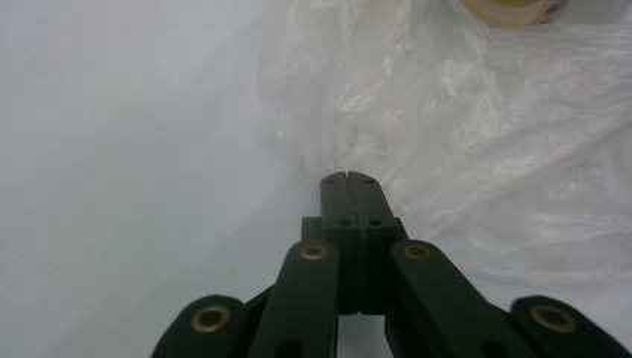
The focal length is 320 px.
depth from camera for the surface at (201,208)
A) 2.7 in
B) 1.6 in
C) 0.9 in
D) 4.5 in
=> D
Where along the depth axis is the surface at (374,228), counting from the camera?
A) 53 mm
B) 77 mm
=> B
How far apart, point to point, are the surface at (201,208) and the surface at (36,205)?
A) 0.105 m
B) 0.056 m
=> B
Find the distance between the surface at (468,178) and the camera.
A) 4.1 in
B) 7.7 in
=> A
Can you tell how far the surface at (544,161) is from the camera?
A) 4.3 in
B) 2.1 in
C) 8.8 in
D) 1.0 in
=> A
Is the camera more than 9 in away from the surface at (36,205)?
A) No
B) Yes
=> A
